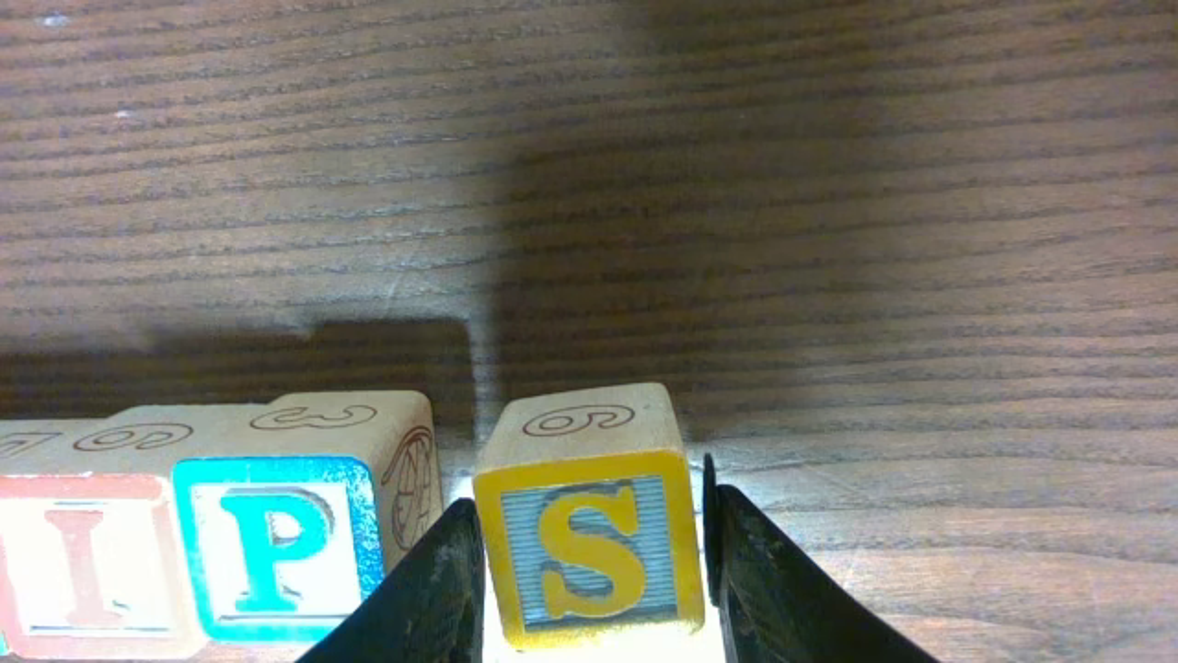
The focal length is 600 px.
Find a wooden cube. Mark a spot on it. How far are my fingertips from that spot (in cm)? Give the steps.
Where the fingertips would meet: pixel (581, 548), depth ≈ 9.5 cm
Wooden cube: pixel (582, 485), depth ≈ 8.2 cm
Ahead = object depth − fingertip depth = 8.2 − 9.5 = -1.3 cm
Right of the fingertips ≈ 0.0 cm
Down from the fingertips ≈ -1.3 cm
Total distance = √(ahead² + right² + down²) = √((-1.3)² + 0.0² + (-1.3)²) = 1.8 cm
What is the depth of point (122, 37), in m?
0.100
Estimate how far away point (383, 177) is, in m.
0.103
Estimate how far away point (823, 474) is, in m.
0.111
